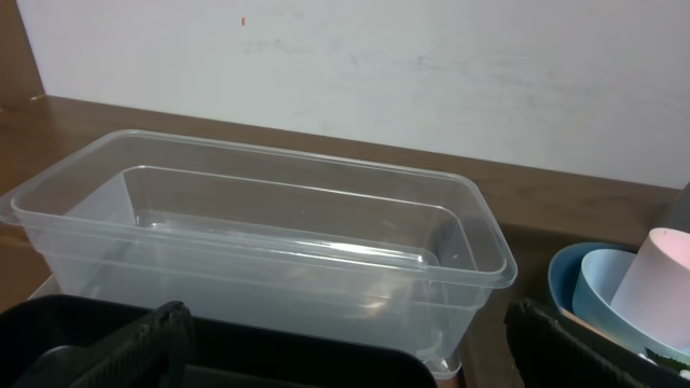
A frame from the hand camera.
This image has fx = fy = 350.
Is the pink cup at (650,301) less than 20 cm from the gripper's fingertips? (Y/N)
N.
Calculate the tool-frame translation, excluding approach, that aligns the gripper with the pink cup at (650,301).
Right: 24.5 cm and down: 12.9 cm.
